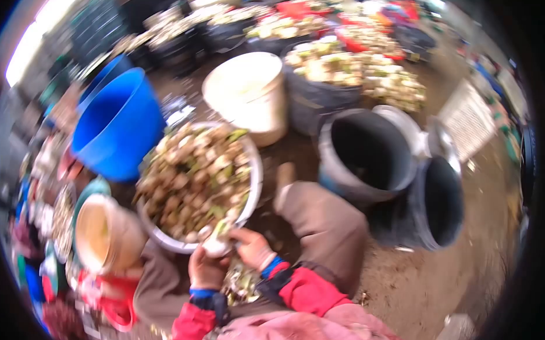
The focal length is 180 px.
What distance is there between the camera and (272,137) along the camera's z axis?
32.09 inches

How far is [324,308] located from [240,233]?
26.5 cm

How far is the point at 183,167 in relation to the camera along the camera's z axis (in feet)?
2.04

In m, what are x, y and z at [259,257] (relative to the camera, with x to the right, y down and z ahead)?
(-0.027, 0.206, 0.382)

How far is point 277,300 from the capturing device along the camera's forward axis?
0.34m

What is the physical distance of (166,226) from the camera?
1.979 feet

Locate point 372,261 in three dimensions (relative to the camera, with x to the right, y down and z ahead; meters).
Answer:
(0.453, 0.409, 0.629)

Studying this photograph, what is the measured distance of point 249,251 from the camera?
1.265 ft

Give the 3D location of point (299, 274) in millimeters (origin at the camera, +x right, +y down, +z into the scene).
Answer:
(64, 240, 356)

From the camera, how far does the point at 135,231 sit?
0.48 metres

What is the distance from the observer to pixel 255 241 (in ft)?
1.31

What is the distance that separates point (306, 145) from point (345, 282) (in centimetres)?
69.2

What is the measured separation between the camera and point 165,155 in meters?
0.58

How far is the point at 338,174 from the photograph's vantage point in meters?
0.47
